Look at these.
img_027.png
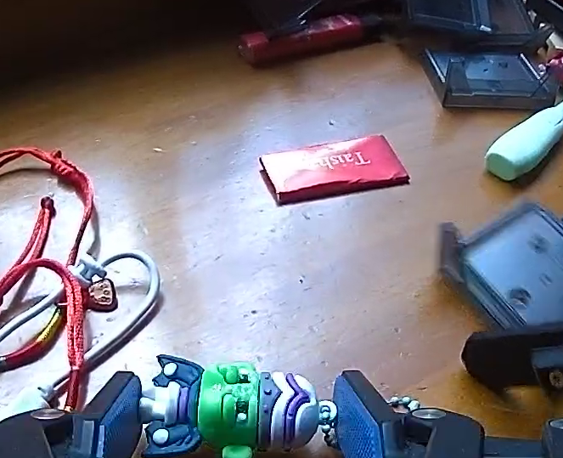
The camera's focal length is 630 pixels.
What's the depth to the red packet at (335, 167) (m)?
~0.254 m.
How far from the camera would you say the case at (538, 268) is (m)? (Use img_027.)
~0.200 m.
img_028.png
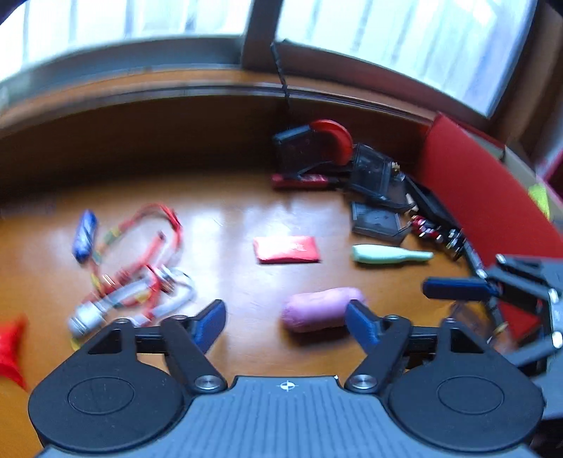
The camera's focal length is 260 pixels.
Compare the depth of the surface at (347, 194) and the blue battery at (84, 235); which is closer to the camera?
The blue battery at (84, 235).
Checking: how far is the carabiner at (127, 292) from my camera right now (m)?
~0.167 m.
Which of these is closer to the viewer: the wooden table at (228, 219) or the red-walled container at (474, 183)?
The wooden table.
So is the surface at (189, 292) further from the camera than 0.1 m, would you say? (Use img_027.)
Yes.
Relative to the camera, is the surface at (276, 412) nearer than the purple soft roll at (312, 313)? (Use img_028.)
Yes.
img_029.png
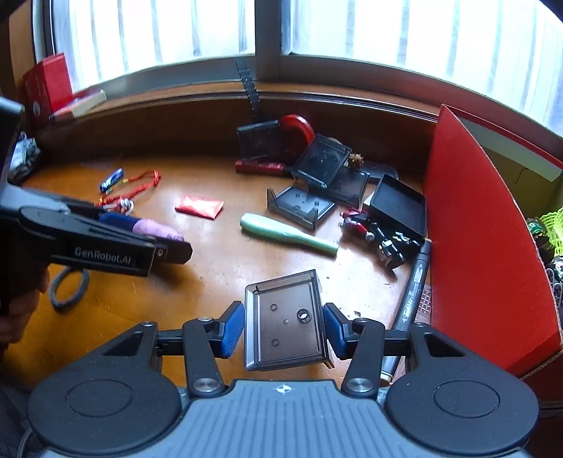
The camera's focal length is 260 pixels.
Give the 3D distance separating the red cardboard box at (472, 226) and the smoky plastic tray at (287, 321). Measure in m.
~0.141 m.
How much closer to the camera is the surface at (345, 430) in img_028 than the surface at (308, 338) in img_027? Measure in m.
0.158 m.
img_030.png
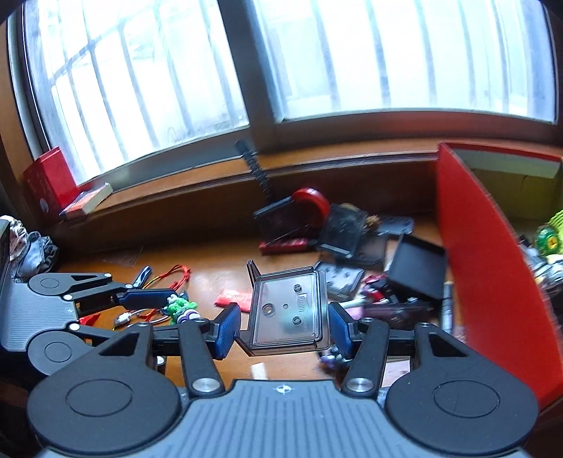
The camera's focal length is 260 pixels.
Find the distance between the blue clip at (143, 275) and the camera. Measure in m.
~0.379 m.
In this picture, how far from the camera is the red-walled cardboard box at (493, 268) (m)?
~0.151 m.
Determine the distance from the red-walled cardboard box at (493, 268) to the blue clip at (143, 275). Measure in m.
~0.450 m.
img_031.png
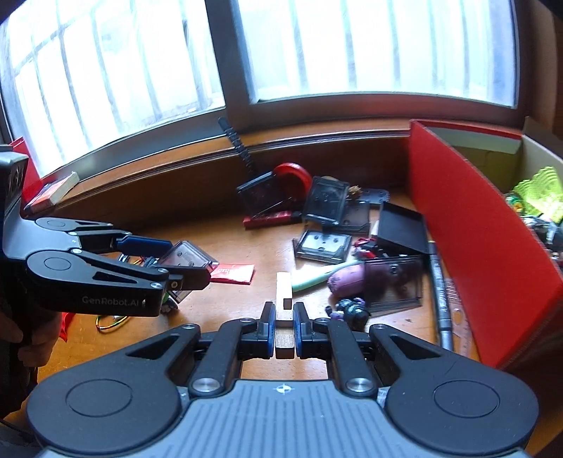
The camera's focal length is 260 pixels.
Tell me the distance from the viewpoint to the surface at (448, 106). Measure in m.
~0.414 m.
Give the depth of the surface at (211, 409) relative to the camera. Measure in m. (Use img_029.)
~0.048 m.
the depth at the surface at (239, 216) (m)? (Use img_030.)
~0.415 m.
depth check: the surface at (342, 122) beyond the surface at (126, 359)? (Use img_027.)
Yes.
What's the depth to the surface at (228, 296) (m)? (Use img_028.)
~0.192 m.
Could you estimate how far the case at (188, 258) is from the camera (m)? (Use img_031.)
~0.228 m.
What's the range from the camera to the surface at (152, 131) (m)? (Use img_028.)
~0.245 m.
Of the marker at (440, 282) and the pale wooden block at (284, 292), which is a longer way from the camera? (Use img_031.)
The marker.
